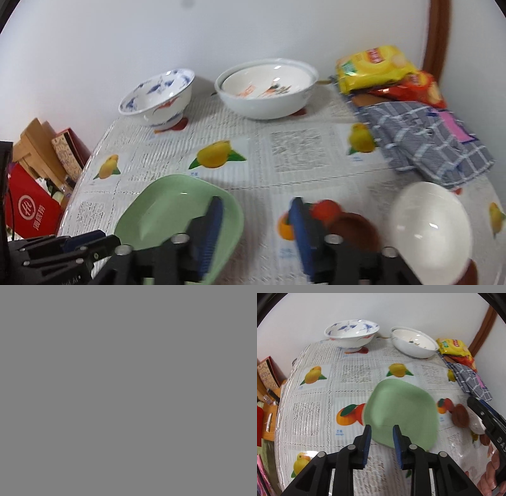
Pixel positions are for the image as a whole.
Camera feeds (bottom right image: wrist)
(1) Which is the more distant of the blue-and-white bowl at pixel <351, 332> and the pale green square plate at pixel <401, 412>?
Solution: the blue-and-white bowl
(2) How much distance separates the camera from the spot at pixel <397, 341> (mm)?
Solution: 300 mm
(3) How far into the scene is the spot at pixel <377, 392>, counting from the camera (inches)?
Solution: 8.2 in
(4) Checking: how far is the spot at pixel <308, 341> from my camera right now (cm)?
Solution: 32.9 cm
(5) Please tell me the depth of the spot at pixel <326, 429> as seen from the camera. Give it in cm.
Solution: 17.3 cm
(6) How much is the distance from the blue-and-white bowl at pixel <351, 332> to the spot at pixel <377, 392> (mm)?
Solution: 296 mm
